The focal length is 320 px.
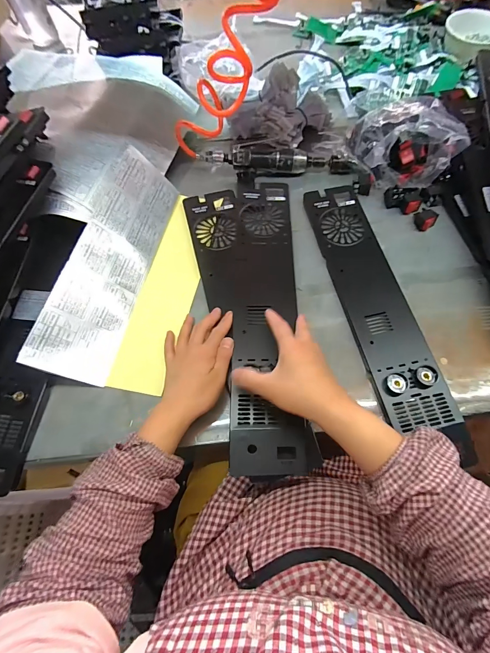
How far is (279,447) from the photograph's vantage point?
38.1 cm

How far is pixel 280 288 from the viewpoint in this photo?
1.622 feet

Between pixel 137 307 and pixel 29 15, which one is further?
pixel 29 15

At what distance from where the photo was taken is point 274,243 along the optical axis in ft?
1.760

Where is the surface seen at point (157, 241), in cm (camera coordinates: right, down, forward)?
(-14.8, -14.3, 56.6)

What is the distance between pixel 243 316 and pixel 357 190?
1.150 ft

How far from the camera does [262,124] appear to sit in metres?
0.682

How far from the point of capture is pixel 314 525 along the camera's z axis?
0.345 metres

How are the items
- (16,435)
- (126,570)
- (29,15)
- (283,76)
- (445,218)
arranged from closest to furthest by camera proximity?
(126,570) < (16,435) < (445,218) < (283,76) < (29,15)

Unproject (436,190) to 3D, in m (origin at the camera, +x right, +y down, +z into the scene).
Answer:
(0.365, -0.256, 0.595)

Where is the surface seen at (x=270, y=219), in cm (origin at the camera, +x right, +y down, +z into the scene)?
(4.7, -18.4, 56.4)

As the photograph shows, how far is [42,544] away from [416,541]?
0.360m

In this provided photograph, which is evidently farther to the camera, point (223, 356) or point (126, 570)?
point (223, 356)

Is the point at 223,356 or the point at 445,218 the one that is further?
the point at 445,218

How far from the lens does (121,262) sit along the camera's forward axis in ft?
1.693

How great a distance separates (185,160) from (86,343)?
1.358 ft

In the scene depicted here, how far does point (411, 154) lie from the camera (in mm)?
575

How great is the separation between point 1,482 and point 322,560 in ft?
1.312

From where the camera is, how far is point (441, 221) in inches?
21.94

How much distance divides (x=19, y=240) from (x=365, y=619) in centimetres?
63.6

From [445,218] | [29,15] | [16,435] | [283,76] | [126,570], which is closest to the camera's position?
[126,570]

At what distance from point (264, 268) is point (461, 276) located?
12.93 inches

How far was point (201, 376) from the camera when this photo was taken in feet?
1.325
